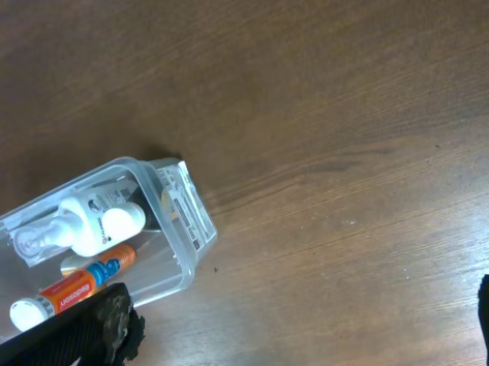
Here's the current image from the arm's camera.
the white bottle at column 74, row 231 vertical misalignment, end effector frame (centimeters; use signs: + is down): 9.7
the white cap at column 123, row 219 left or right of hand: left
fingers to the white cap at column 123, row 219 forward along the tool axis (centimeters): 17.2
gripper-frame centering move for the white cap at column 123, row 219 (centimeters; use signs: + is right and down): [-14.4, 7.9]
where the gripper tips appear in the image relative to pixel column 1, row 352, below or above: above
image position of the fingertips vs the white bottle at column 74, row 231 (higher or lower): lower
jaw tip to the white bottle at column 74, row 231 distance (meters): 0.285
